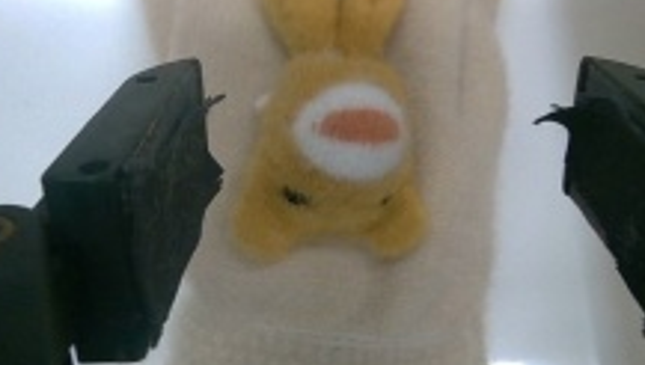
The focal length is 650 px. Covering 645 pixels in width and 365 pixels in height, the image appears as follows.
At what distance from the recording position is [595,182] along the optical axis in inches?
3.89

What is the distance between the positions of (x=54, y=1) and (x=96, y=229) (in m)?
0.131

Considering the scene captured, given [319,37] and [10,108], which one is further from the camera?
[10,108]

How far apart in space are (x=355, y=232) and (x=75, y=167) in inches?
3.48

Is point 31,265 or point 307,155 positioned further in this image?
point 307,155

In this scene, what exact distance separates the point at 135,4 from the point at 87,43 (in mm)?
17

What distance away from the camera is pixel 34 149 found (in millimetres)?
183

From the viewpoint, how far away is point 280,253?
152 millimetres

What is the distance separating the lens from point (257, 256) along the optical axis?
0.150 meters

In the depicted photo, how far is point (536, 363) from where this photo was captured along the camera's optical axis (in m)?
0.200

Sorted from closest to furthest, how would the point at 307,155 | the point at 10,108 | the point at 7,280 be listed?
the point at 7,280 → the point at 307,155 → the point at 10,108

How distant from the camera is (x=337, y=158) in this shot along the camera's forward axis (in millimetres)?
144

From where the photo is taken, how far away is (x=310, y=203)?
14.7 cm

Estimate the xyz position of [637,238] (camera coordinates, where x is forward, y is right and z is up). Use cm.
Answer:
(8.8, 4.3, -0.8)

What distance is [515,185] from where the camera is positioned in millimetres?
198

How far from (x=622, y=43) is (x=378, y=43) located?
9.2 centimetres

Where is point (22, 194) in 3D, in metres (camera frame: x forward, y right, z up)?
(0.183, -0.083, -0.003)

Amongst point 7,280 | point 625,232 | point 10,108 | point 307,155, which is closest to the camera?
point 7,280

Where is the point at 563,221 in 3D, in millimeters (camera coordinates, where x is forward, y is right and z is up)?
(200, 75, -12)

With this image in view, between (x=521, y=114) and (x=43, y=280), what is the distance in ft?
0.533

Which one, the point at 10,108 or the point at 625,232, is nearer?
the point at 625,232

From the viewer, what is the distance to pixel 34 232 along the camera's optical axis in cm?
7.3

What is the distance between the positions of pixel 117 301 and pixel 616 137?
71 mm
